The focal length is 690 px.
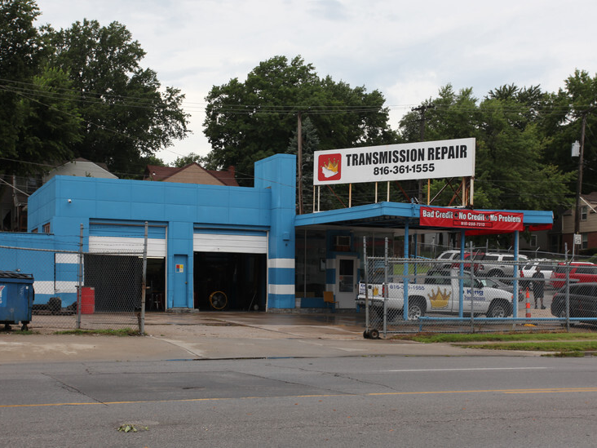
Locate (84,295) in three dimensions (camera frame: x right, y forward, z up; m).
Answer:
(-7.16, 23.01, -2.40)

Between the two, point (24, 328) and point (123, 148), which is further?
point (123, 148)

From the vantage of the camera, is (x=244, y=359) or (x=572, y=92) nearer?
(x=244, y=359)

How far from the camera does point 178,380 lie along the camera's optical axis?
10.4 m

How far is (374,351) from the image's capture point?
15.8 metres

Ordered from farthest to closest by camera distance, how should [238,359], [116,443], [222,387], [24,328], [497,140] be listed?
1. [497,140]
2. [24,328]
3. [238,359]
4. [222,387]
5. [116,443]

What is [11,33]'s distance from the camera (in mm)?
47978

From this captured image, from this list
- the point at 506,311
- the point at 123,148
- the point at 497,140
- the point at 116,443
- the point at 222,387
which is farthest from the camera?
the point at 123,148

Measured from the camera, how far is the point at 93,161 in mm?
75081

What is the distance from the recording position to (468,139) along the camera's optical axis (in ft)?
89.4

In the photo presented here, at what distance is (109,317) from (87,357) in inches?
318

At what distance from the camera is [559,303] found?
72.5 feet

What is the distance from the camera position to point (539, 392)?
33.4ft

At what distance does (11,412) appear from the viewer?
25.0ft

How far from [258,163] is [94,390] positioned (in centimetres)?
2199

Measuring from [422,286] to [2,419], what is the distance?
14.9 meters

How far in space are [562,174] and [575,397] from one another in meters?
66.4

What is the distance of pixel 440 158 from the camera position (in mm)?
27620

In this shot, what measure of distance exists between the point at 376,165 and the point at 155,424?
884 inches

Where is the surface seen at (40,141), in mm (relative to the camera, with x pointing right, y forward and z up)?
(-19955, 53166, 6369)

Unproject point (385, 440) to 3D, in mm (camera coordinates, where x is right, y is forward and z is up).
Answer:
(870, 6876, -2165)

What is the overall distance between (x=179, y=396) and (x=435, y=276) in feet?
40.5

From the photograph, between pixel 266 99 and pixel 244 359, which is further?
pixel 266 99
